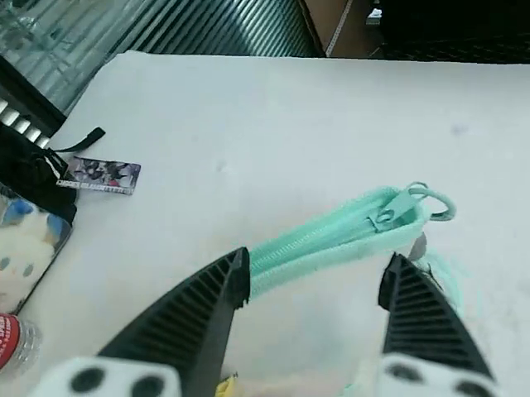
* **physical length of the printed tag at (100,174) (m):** 0.09
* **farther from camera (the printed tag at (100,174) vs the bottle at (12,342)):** printed tag
